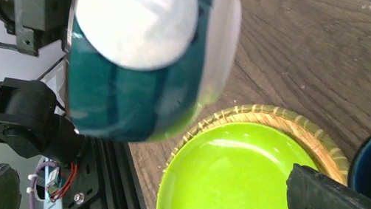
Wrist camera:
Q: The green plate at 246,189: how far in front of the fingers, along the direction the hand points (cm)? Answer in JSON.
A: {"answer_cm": 12.4}
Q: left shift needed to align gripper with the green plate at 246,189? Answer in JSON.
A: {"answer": false}
